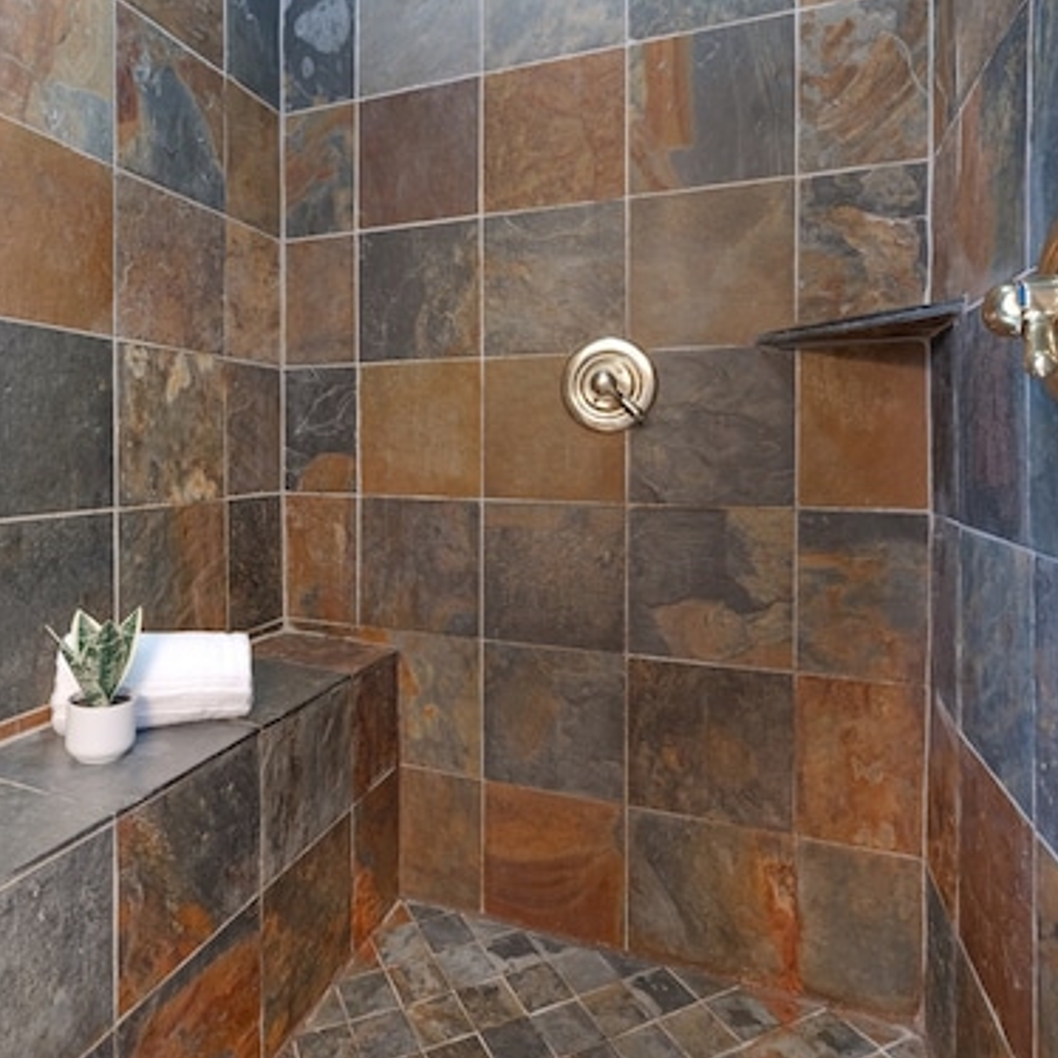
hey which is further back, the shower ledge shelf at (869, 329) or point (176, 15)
point (176, 15)
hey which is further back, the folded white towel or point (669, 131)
point (669, 131)
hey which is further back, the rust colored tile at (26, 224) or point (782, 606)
point (782, 606)
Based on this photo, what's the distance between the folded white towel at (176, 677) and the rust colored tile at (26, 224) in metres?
0.67 m
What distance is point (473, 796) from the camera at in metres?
1.56 m
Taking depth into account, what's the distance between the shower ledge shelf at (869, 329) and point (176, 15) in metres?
1.23 m
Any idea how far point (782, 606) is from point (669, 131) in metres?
0.81 m
